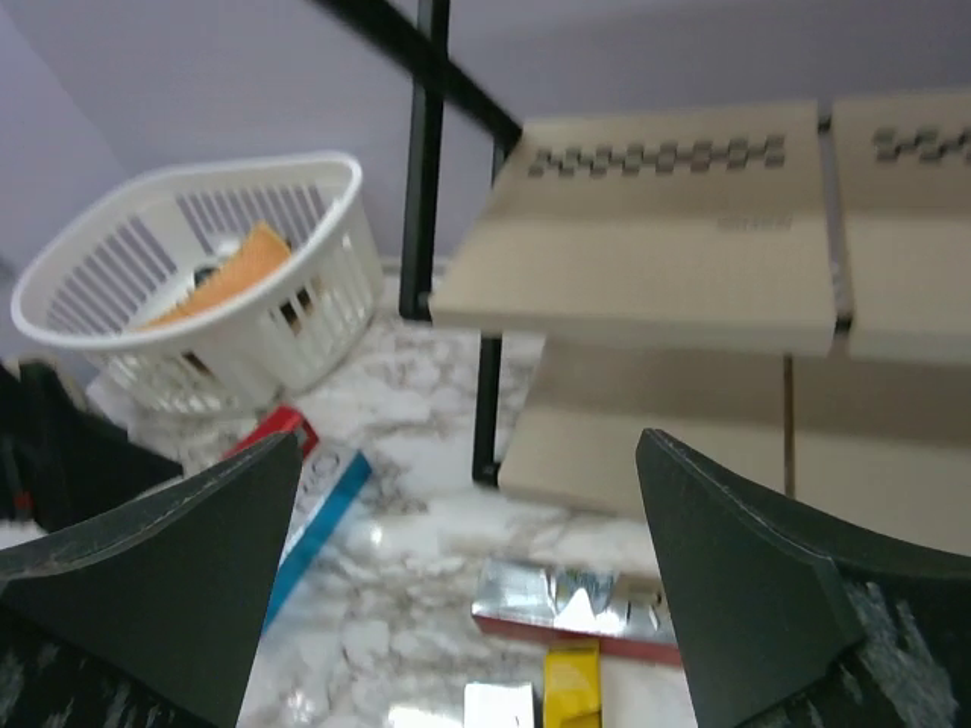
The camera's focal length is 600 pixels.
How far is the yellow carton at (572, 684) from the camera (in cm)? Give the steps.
True span ≈ 3.6 cm
Endpoints: (545, 684), (600, 684)
Span in pixels = 600 - 545 = 55 px
Distance = focal length × true span / span in pixels = 600 × 3.6 / 55 = 39.3 cm
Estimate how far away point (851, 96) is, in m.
0.517
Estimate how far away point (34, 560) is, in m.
0.075
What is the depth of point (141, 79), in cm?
74.6
